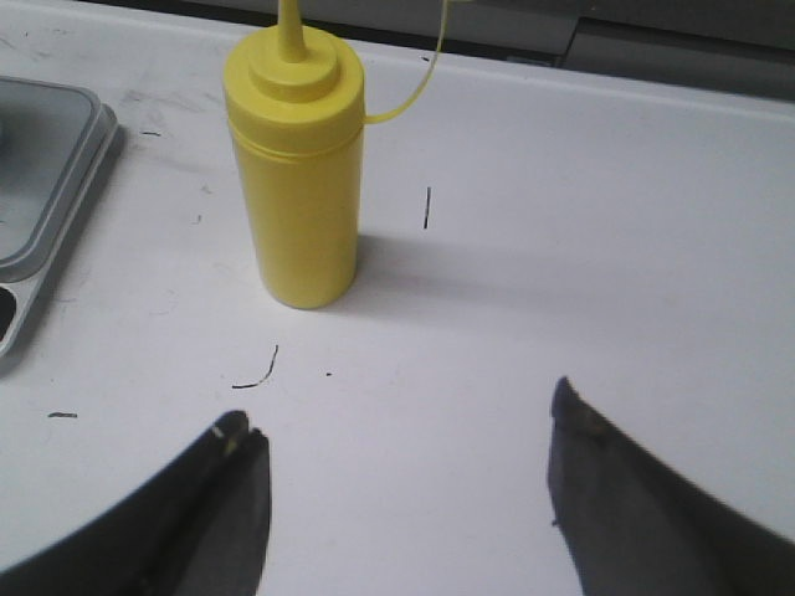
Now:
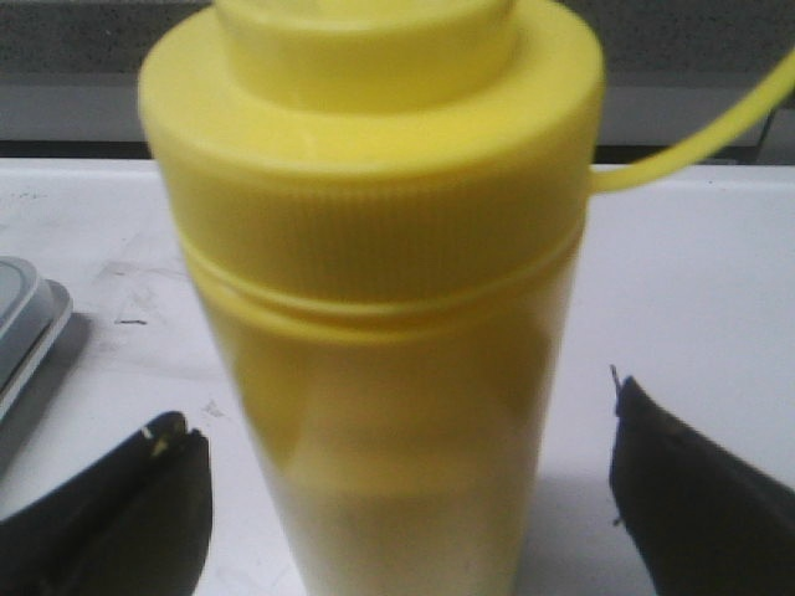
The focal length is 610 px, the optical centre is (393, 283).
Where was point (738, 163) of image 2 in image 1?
[550, 65]
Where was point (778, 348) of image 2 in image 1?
[519, 185]
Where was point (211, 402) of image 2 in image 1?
[205, 186]
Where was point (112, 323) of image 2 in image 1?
[139, 133]
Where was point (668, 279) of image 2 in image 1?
[477, 140]
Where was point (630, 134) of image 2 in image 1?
[483, 36]
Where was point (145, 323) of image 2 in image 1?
[160, 135]
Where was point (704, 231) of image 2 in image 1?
[509, 111]
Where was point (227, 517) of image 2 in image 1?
[217, 243]
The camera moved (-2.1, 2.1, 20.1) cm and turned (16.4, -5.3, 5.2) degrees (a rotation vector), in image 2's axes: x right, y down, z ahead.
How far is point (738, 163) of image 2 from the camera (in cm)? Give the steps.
Match in image 1: (550, 65)
Lens distortion: small
Without the rotation = (550, 65) rotated by (-16.4, 5.3, -5.2) degrees = (588, 230)
Parallax in x = 588 - 738 = -150 px
Pixels from centre = 588 - 393 = 195 px
Depth = (focal length × move right - pixels from centre × move ahead) / parallax = (610 × (-2.1) - 195 × 20.1) / (-150) = (-1281 - 3919.5) / (-150) = -5200.5 / (-150) = 34.7 cm
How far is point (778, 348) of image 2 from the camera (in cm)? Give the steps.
Match in image 1: (519, 185)
Lens distortion: small
Without the rotation = (519, 185) rotated by (-16.4, 5.3, -5.2) degrees = (577, 347)
Parallax in x = 577 - 778 = -201 px
Pixels from centre = 577 - 393 = 184 px
Depth = (focal length × move right - pixels from centre × move ahead) / parallax = (610 × (-2.1) - 184 × 20.1) / (-201) = (-1281 - 3698.4) / (-201) = -4979.4 / (-201) = 24.8 cm
